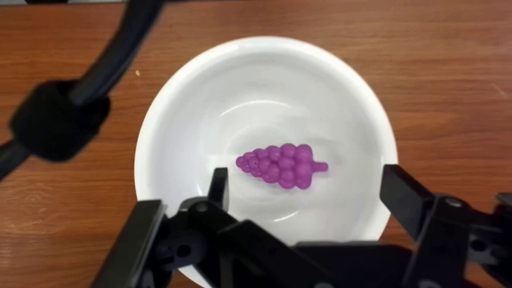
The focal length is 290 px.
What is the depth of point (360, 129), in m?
0.249
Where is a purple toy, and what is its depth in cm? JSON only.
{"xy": [283, 164], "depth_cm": 28.4}
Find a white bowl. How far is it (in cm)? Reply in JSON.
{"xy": [265, 92], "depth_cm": 28.4}
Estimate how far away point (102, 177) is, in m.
0.322
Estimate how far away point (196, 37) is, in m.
0.314
